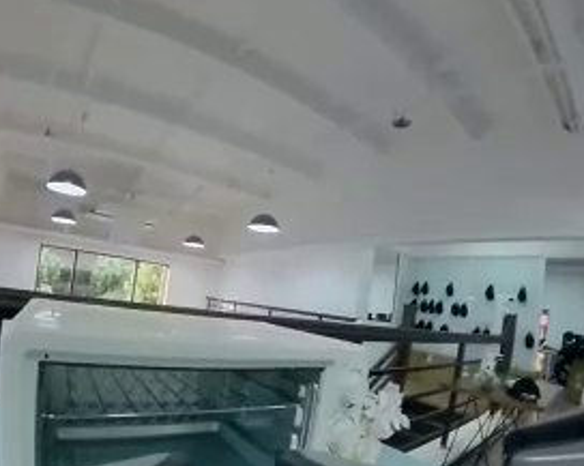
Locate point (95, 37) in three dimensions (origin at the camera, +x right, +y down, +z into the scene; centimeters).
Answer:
(-201.4, -223.5, 298.0)

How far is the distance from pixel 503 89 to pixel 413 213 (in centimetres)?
207.2

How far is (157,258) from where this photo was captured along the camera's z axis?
6086mm

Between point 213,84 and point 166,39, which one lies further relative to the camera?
point 213,84

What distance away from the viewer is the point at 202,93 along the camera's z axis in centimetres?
407.0

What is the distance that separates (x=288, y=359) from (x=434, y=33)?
3669 mm

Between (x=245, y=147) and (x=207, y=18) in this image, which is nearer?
(x=207, y=18)

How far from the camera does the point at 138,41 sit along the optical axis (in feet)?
10.410

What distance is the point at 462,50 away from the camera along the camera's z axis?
121.68 inches

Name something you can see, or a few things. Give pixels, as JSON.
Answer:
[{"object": "oven", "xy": [174, 402]}]

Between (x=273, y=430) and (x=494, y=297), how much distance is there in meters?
6.145

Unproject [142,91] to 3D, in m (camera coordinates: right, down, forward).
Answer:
(-1.883, -1.939, 3.936)

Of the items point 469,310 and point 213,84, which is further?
point 469,310

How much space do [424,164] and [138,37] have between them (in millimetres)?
4086

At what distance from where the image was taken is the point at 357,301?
5539 mm

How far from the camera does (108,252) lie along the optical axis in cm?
555.8

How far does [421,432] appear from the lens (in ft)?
7.802

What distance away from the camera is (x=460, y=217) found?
434.6cm
